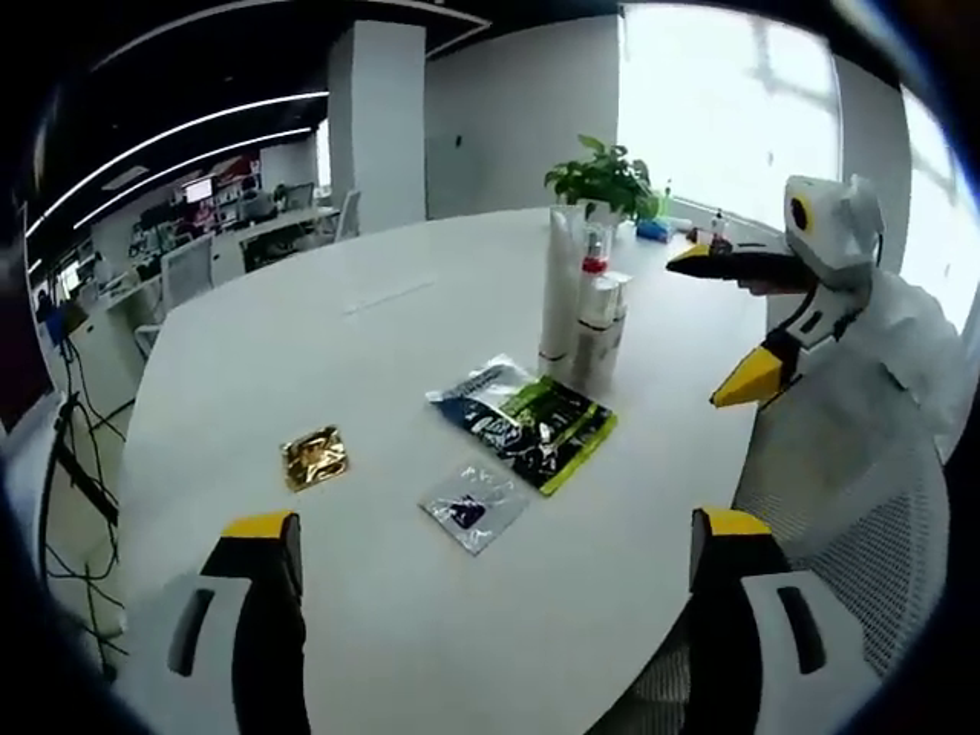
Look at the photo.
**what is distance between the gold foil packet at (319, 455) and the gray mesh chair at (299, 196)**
~3886 mm

